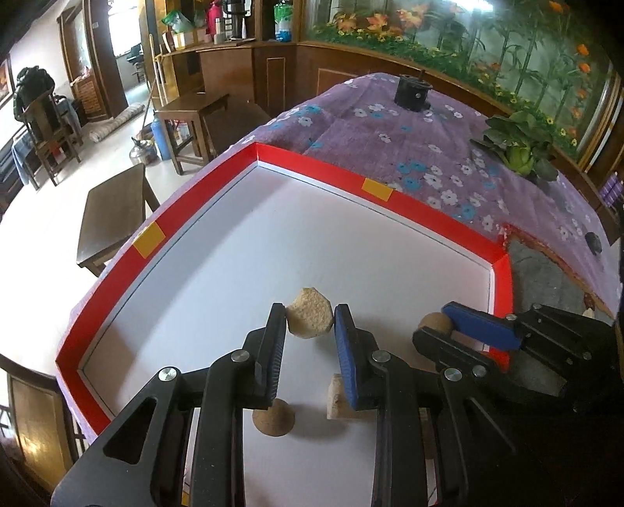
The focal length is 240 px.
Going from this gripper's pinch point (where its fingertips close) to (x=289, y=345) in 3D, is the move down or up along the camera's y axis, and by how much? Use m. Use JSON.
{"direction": "down", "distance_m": 0.019}

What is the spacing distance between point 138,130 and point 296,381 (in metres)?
2.708

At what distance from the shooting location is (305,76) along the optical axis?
1.092 meters

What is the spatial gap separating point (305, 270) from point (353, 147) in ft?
0.591

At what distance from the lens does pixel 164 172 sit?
1.343 metres

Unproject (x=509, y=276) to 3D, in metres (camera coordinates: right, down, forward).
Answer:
(0.162, 0.018, 0.144)

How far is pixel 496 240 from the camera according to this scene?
19.9cm

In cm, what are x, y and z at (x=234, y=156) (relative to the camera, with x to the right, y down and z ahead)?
(-6.8, -8.9, 19.9)

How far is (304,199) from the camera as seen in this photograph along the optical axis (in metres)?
0.203

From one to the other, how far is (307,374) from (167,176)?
5.316ft

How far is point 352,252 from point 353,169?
0.366ft

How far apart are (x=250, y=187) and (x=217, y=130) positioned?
97.4cm

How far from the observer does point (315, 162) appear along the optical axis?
201 mm

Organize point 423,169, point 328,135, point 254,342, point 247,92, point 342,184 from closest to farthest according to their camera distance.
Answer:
point 254,342, point 342,184, point 423,169, point 328,135, point 247,92

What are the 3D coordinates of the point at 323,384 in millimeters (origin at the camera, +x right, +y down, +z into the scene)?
(8, 74, 123)

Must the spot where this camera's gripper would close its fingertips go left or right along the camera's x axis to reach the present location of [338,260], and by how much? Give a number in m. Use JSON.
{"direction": "right", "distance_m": 0.021}

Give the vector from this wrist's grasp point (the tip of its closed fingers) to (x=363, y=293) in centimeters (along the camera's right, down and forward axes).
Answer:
(3.7, -0.9, 2.8)

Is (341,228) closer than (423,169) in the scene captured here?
Yes

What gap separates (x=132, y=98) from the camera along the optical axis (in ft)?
7.331

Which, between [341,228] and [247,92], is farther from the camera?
[247,92]

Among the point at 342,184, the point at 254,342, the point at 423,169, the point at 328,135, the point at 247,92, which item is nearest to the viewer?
the point at 254,342

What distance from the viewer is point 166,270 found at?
0.156 meters

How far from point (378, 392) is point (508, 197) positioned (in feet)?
1.138

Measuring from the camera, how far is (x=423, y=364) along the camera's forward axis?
13.1 centimetres

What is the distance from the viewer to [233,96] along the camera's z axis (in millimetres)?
1185

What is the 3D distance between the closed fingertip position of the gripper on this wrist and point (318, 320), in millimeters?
16

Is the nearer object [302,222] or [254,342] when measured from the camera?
[254,342]
